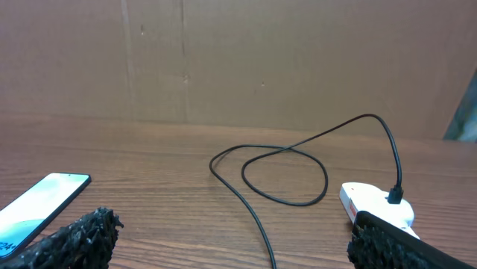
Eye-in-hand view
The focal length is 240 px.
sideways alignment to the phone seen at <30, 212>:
Left 283 millimeters.
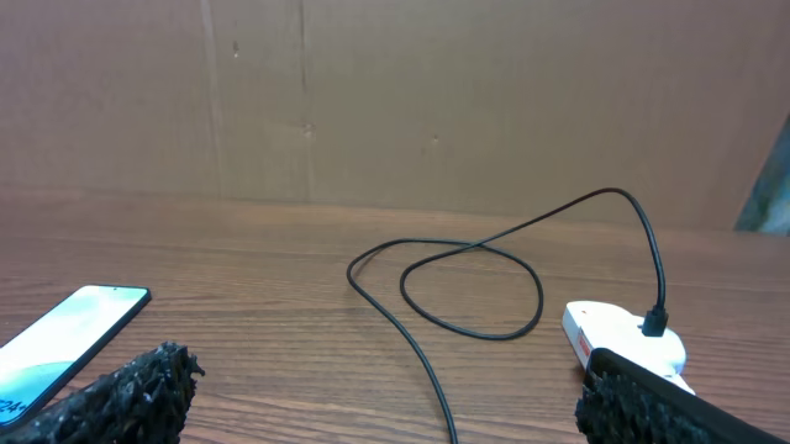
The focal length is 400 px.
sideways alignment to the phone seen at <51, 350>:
Left 283 millimeters.
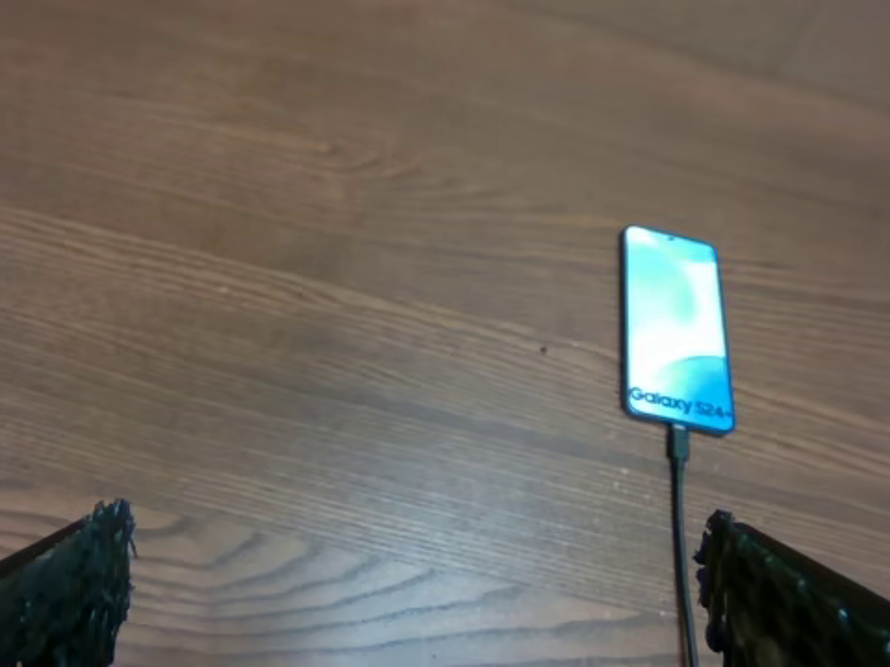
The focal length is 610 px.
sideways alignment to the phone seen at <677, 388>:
Right 166 millimeters.
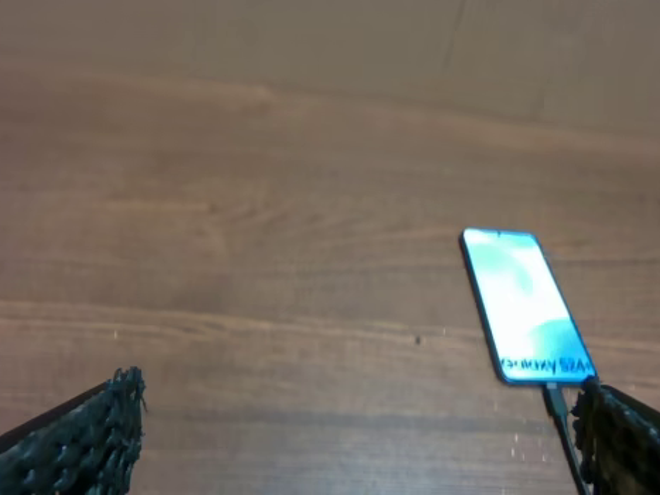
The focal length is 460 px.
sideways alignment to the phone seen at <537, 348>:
Right 129 millimeters.
